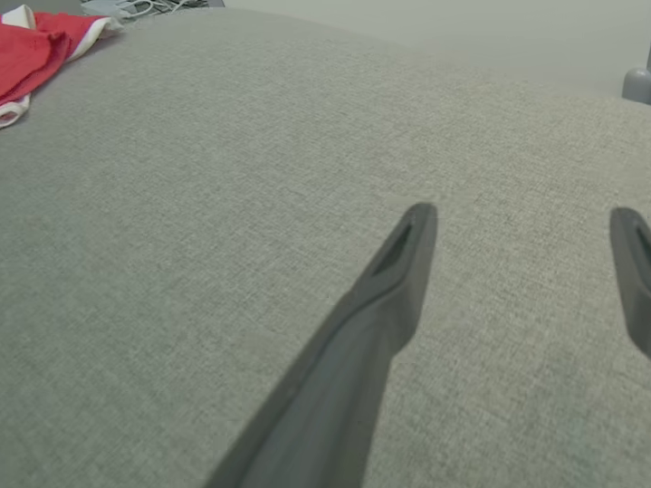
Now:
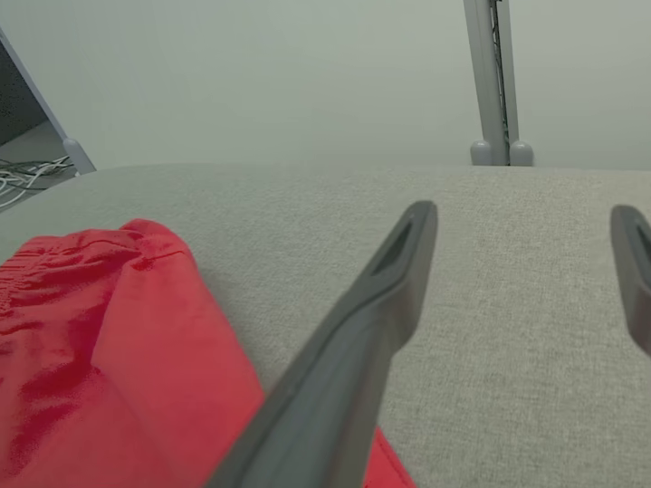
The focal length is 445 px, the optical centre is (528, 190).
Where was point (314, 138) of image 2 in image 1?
[445, 22]
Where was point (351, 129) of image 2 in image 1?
[489, 19]
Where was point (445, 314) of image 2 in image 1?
[633, 401]
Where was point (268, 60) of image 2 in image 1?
out of view
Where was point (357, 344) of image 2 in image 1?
on the gripper
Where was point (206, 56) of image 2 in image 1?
out of view
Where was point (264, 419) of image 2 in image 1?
on the gripper
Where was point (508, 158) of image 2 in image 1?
out of view
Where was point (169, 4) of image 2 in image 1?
out of view
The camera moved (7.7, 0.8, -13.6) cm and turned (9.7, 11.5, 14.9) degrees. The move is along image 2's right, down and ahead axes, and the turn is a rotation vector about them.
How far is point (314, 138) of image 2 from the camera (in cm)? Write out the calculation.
Match in image 1: (445, 22)
Lens distortion: small
With the camera's turn undone = (445, 22) rotated by (-9.7, -11.5, -14.9) degrees = (322, 134)
Disparity in x = 322 - 314 = 8 px, too small to triangulate
Estimated depth ~ 83.3 cm
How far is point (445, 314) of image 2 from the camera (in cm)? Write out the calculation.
Match in image 1: (633, 401)
Lens distortion: small
With the camera's turn undone = (633, 401) rotated by (-9.7, -11.5, -14.9) degrees = (611, 465)
Disparity in x = 611 - 445 = 166 px
Pixels from centre = 611 - 528 = 83 px
Depth = (focal length * move right - pixels from centre * move ahead) / disparity = (445 * 7.7 - 83 * (-13.6)) / 166 = (3426.5 - (-1128.8)) / 166 = 4555.3 / 166 = 27.4 cm
